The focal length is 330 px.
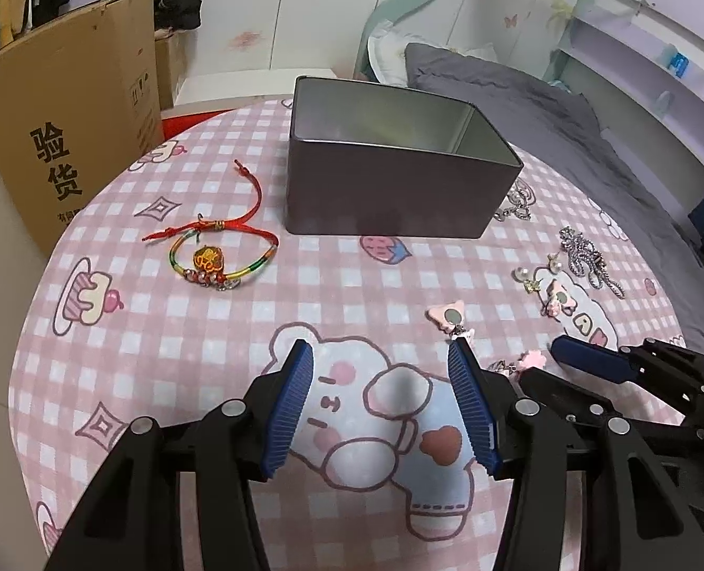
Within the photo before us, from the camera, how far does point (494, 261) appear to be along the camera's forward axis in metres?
0.214

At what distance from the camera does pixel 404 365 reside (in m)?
0.161

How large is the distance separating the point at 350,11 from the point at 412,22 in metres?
0.283

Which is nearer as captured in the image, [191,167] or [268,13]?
[191,167]

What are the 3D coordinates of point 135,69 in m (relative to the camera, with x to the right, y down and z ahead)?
(-0.519, -0.478, 0.501)

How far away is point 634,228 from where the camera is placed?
67.8 cm

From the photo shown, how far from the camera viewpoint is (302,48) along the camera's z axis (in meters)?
1.079

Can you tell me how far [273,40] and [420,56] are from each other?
23.50 inches

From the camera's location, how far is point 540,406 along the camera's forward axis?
7.2 cm

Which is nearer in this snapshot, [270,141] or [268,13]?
[270,141]

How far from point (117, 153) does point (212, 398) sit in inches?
28.76

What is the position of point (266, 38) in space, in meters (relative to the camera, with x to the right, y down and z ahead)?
(-0.369, -0.973, 0.993)

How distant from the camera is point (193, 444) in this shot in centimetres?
7.0

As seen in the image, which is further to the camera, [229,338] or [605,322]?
[605,322]

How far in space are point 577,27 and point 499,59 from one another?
600 millimetres

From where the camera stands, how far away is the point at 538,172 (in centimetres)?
31.5

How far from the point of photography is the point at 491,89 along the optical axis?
1002 millimetres

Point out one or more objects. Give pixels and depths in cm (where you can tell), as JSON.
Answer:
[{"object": "pink checked tablecloth", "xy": [221, 360], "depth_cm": 14.6}, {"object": "pink charm", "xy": [529, 360], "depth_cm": 16.5}, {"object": "cardboard box", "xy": [73, 139]}, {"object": "open dark metal tin", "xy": [394, 192], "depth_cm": 18.0}]
